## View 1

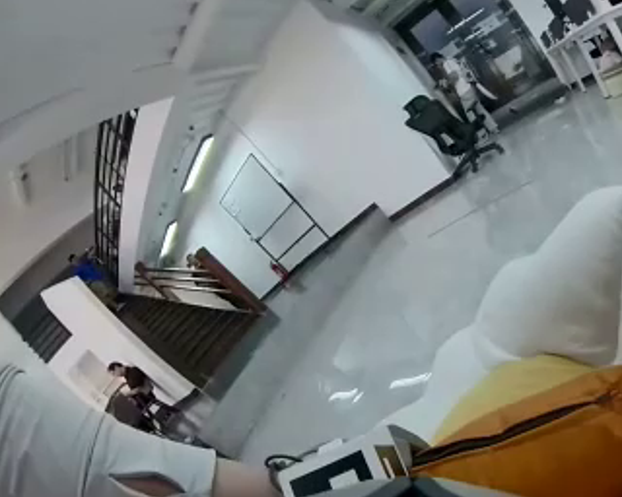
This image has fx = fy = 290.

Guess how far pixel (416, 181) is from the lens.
about 347.6 cm
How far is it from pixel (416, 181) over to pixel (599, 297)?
about 343.0 cm
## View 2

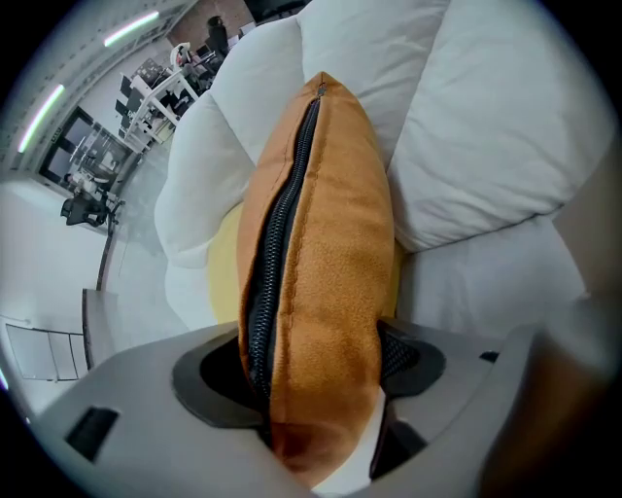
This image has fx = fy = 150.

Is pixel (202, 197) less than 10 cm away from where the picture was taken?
nope
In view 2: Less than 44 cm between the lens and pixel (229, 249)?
yep
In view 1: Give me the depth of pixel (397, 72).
about 374.1 cm
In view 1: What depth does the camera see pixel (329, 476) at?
about 13.5 cm
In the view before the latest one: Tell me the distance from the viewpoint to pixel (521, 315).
about 40.3 cm
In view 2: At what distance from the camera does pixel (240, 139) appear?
about 24.3 cm
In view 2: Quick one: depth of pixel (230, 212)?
about 29.0 cm
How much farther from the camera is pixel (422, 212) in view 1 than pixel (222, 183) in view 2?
285.8 cm
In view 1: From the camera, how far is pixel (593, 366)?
about 26.6 cm
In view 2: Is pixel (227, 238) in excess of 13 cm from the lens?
yep
